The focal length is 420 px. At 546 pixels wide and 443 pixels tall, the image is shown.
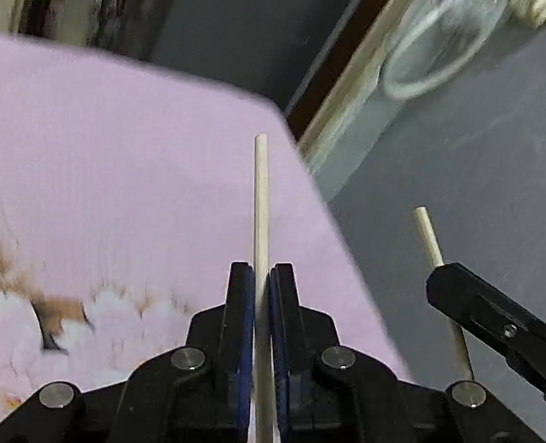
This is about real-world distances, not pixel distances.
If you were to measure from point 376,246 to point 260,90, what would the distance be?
2.014 feet

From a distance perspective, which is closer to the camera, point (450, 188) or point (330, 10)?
point (450, 188)

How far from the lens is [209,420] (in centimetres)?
7.4

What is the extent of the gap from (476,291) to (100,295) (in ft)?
0.610

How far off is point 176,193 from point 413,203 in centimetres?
67.8

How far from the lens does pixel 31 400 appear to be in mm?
67

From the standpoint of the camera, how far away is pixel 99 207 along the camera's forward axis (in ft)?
0.839

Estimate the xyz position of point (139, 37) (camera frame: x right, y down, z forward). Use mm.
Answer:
(-415, -561, 1170)

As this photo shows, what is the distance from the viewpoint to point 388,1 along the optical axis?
765 millimetres

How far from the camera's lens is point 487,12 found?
1.981 feet

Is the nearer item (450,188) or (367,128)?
(450,188)

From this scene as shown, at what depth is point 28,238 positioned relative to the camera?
8.33 inches

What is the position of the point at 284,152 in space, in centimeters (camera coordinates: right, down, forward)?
(1.2, -6.8, 41.6)

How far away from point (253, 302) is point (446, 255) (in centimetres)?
76.0

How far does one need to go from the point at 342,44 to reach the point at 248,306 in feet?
2.935

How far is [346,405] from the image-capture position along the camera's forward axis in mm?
77

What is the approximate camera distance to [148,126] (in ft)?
1.085

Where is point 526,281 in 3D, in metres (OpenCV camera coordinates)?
(0.434, 0.115, 0.630)

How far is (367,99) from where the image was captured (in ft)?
2.869

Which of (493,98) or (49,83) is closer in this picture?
(49,83)

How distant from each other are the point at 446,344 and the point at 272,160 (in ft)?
1.916

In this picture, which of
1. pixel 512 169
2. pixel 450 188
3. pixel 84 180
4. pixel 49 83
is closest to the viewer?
pixel 84 180

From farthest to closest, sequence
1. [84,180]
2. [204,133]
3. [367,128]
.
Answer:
[367,128] → [204,133] → [84,180]
